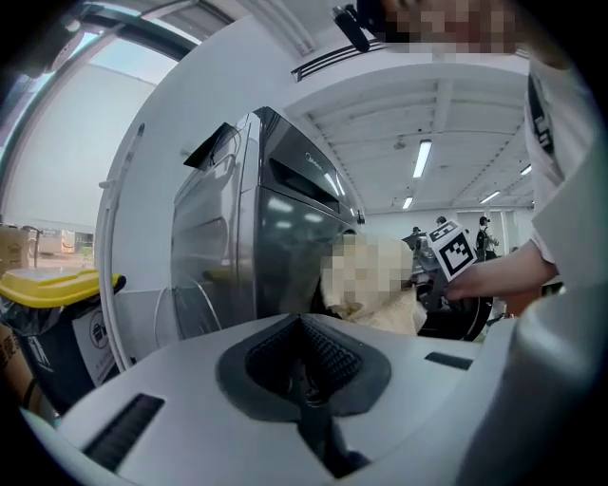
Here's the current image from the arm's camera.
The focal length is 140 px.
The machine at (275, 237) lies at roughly 0.15 m from the camera.
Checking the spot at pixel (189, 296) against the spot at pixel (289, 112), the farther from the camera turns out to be the spot at pixel (289, 112).
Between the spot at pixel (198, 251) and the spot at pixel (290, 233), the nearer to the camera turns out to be the spot at pixel (290, 233).
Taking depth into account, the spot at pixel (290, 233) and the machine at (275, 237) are 0.02 m apart.
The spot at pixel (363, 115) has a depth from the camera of 1.58 m.
